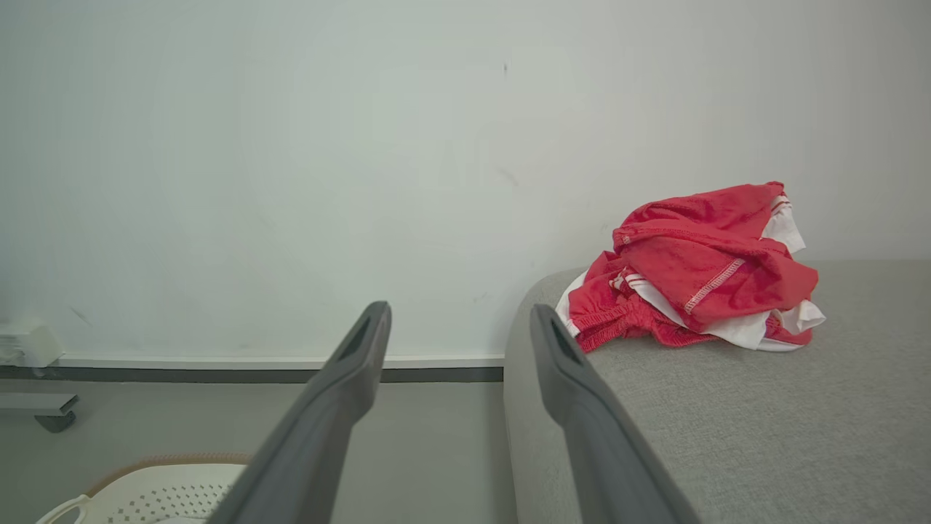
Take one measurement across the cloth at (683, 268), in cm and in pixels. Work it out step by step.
True size ≈ 13.8 cm
Edge pixels: (673, 198), (694, 342)
Size in pixels = √((694 − 673)² + (342 − 198)²) = 146 px
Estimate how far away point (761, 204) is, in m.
0.340
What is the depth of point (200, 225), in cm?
61.2
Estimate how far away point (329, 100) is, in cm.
52.0
